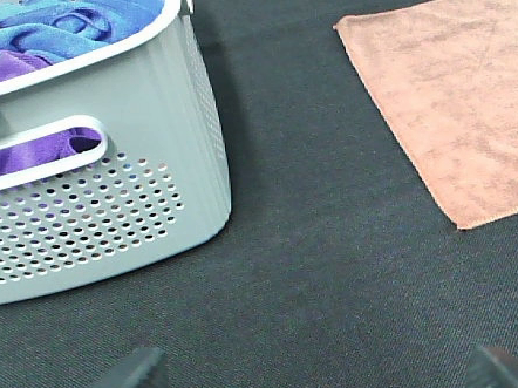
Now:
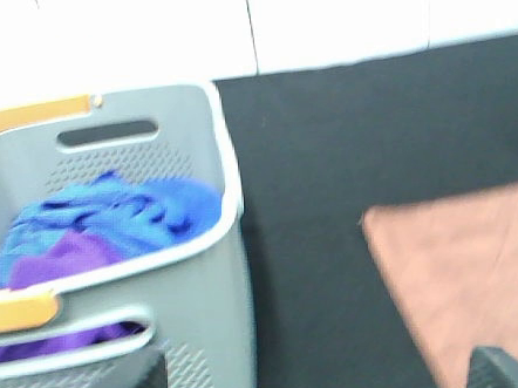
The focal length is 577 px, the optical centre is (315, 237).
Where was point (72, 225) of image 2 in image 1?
[7, 47]
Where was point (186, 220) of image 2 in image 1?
hidden
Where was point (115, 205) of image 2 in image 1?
[54, 22]
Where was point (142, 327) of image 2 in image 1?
[94, 143]
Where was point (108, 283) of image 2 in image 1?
[44, 83]
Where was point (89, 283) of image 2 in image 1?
[21, 83]
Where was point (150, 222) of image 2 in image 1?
[96, 38]
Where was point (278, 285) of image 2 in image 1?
[249, 103]
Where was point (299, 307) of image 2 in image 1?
[273, 124]
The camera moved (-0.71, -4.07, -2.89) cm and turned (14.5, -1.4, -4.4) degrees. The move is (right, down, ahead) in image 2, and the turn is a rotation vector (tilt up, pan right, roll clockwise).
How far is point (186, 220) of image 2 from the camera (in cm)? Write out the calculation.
Match in image 1: hidden, so can't triangulate
Estimated depth ≈ 63.2 cm
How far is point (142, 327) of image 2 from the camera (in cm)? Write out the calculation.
Match in image 1: (94, 143)
Lens distortion: small
Corrected for the turn = (94, 143) rotated by (-14.5, 1.4, 4.4) degrees = (115, 274)
Disparity in y = 274 − 327 = -53 px
Pixels from centre = 274 − 237 = 37 px
Depth = (focal length × move down − pixels from centre × move ahead) / disparity = (577 × (-4.07) − 37 × (-2.89)) / (-53) = (-2348.39 − (-106.93)) / (-53) = -2241.46 / (-53) = 42.3 cm
